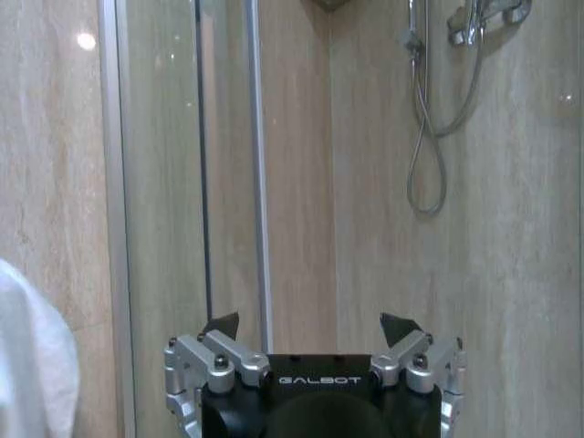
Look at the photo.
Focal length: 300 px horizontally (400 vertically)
Of point (91, 353) and the shower hose @ (424, 118), the more distant from the viewpoint is the shower hose @ (424, 118).
Point (97, 37) appears at a camera distance of 67.9 centimetres.
From the camera's viewpoint, the farther of point (182, 258) and point (318, 77) is point (318, 77).
The z-distance from the camera to point (363, 162) is 119.5 centimetres.
Measured from the camera, point (303, 313) is 116.7 centimetres away.
As far as I can tell, point (323, 224) is 125.6 centimetres from the camera.
The vector from the shower hose @ (424, 118) to point (318, 77) has a length of 45.1 centimetres.
